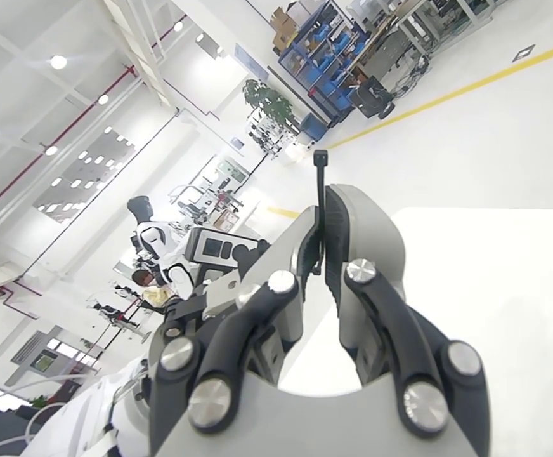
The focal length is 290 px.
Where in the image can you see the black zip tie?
[321, 176]

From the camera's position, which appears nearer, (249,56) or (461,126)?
(461,126)

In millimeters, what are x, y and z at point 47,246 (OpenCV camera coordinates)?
(-5804, 382, 8520)

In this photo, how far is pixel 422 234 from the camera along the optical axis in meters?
0.498

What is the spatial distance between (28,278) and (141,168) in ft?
12.535

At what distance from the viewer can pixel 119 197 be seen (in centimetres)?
821.8

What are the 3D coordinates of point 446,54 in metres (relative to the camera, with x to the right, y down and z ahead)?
(1.957, -2.000, 2.793)

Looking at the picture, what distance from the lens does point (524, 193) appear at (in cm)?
108.6

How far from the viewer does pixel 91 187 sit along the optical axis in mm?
8552

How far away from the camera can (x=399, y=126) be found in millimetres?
2665

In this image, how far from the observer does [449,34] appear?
9.867 feet

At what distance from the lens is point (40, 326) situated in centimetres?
883.1

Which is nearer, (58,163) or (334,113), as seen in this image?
(334,113)

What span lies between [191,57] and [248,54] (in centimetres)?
347.0

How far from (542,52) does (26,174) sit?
1069.8 centimetres

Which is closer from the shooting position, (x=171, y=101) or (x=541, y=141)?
(x=541, y=141)

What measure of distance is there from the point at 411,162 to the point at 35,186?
9757 mm

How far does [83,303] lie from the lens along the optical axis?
8.574 metres
